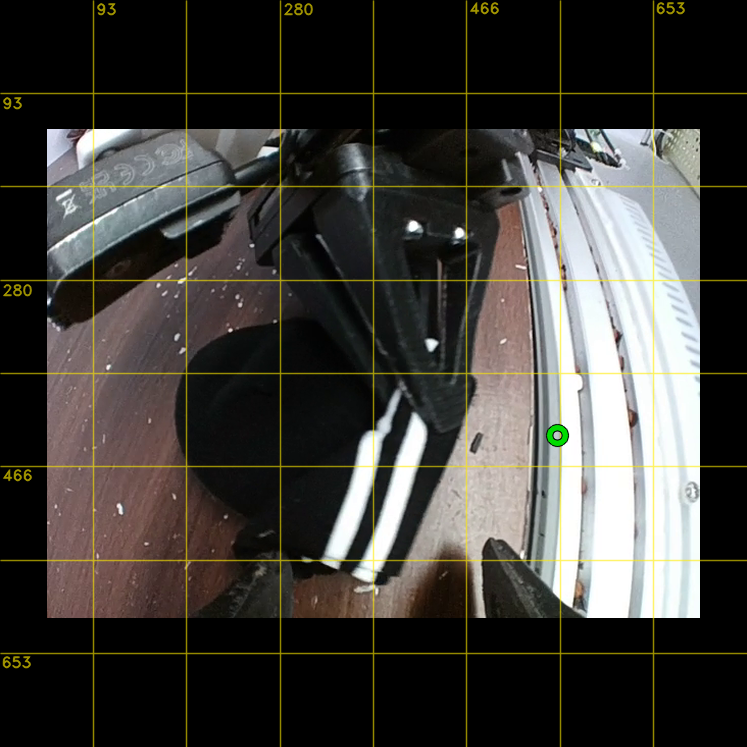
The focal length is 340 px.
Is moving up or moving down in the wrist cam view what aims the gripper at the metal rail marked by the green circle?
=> up
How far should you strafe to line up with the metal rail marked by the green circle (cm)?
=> right by 7.2
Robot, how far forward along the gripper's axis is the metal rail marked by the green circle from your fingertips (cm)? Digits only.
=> 4.7
